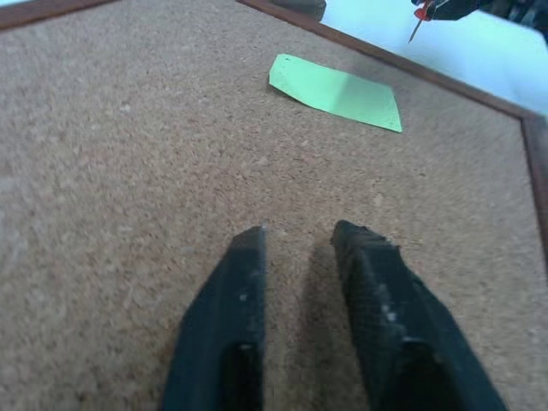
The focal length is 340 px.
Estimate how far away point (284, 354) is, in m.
0.088
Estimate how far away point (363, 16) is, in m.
0.337
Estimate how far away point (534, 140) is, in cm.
20.5
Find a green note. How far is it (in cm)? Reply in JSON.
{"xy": [330, 90], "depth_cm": 19.0}
